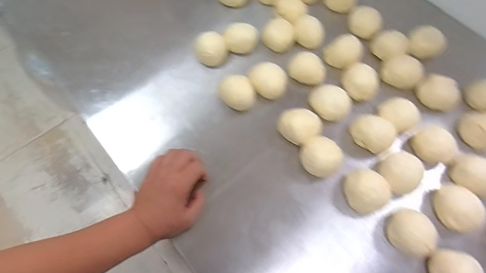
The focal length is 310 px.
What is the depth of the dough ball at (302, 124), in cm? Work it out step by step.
Edge pixels: (276, 126), (322, 126)
Actual span ≈ 7.2 cm
Apparent span = 322 − 276 = 46 px
Distance from the camera = focal length × actual span ÷ apparent span = 310 × 7.2 ÷ 46 = 48.5 cm
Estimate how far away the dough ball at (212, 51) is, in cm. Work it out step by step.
Edge pixels: (210, 31), (210, 67)
Actual span ≈ 6.5 cm
Apparent span = 67 − 31 = 36 px
Distance from the camera = focal length × actual span ÷ apparent span = 310 × 6.5 ÷ 36 = 56.0 cm
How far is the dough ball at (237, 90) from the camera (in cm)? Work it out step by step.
Edge pixels: (218, 94), (256, 94)
Actual span ≈ 6.3 cm
Apparent span = 256 − 218 = 38 px
Distance from the camera = focal length × actual span ÷ apparent span = 310 × 6.3 ÷ 38 = 51.4 cm
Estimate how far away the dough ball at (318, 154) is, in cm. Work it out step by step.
Edge pixels: (305, 142), (334, 172)
Actual span ≈ 6.4 cm
Apparent span = √((334 − 305)² + (172 − 142)²) = 42 px
Distance from the camera = focal length × actual span ÷ apparent span = 310 × 6.4 ÷ 42 = 47.2 cm
